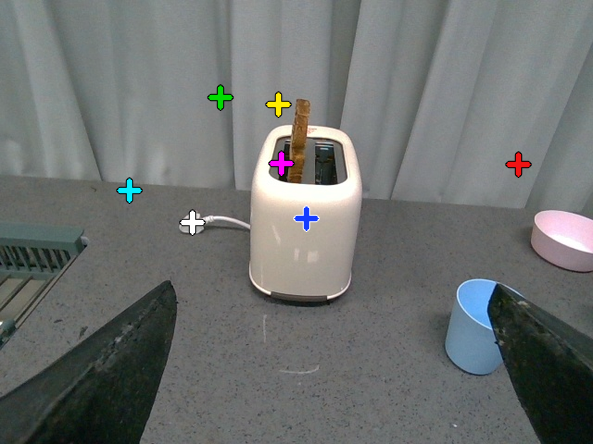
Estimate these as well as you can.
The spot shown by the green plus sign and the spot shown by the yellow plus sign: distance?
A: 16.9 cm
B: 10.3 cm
B
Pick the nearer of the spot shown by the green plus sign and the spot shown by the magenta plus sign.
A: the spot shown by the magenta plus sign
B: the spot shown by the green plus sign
A
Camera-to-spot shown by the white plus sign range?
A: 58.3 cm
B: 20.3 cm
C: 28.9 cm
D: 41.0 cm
A
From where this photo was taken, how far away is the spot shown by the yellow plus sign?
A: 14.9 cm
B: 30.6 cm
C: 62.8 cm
C
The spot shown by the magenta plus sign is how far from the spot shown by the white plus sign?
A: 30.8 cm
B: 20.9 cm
B
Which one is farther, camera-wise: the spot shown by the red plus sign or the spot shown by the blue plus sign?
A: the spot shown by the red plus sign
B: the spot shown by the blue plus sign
A
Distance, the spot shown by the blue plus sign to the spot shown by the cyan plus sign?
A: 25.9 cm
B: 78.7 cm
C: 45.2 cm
C
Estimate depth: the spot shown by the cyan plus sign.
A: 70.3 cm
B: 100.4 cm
A
